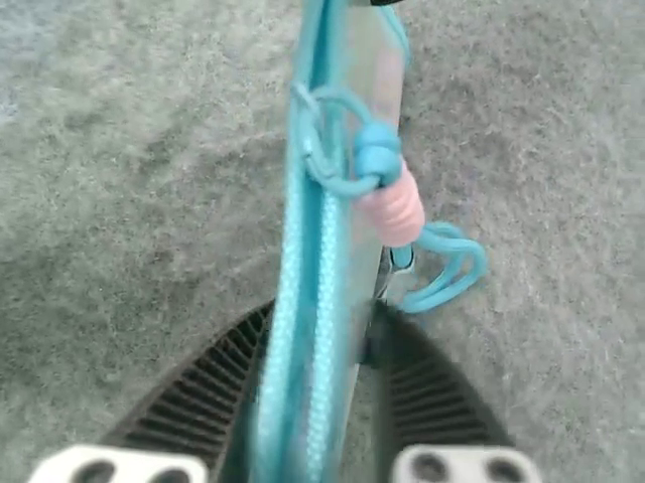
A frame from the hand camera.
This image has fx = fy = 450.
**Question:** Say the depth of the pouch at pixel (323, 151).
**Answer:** 11.1cm

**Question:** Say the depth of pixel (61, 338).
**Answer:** 17.8cm

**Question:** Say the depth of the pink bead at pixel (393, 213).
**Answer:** 12.2cm

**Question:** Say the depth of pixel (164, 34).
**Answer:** 22.6cm

